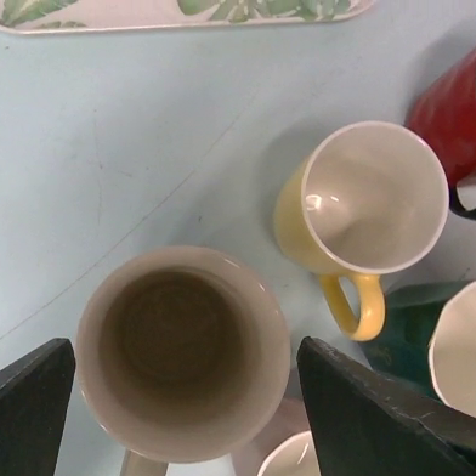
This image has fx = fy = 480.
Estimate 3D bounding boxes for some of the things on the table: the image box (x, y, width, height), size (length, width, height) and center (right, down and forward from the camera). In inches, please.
- yellow mug: [274, 121, 174, 220], [4.1, 3.2, 4.1], [2.7, -0.1, 12.1] in

